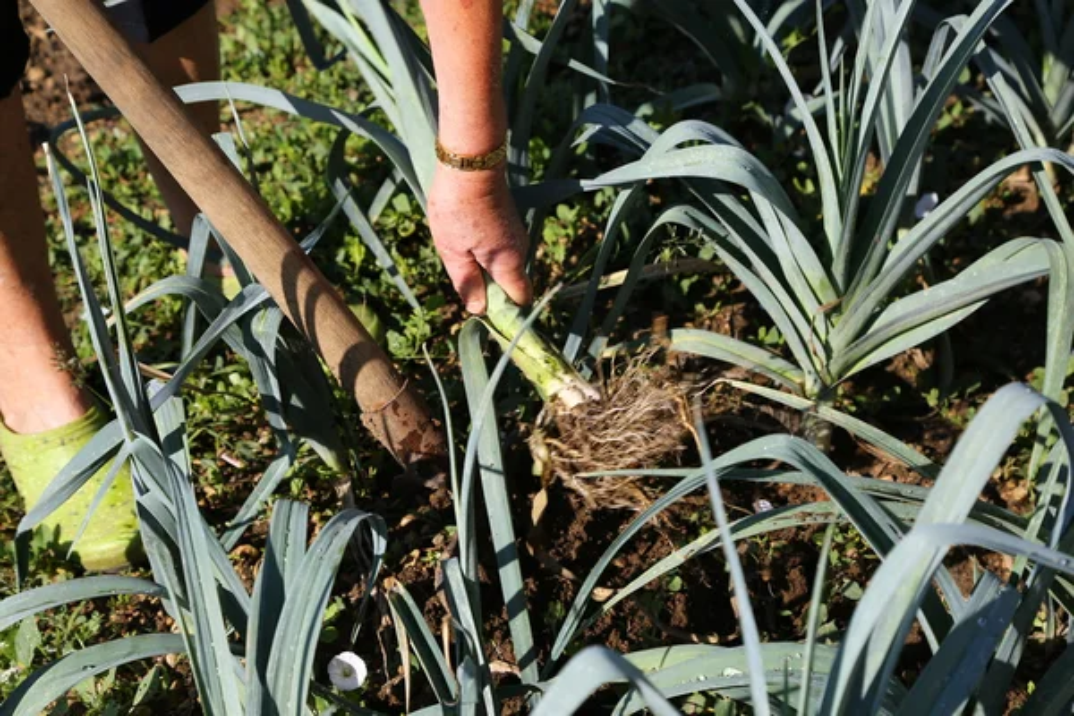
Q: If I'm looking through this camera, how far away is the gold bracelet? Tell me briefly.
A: About 1.41 m from the camera.
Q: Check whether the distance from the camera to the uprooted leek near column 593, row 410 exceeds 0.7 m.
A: yes
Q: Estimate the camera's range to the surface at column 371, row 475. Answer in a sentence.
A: It's 1.68 m away.
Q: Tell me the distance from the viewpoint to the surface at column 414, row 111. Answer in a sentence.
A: I'd estimate 1.50 m.
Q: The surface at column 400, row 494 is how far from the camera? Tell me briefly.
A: 1.65 m or so.
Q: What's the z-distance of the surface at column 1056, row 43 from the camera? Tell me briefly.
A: Roughly 1.85 m from the viewpoint.
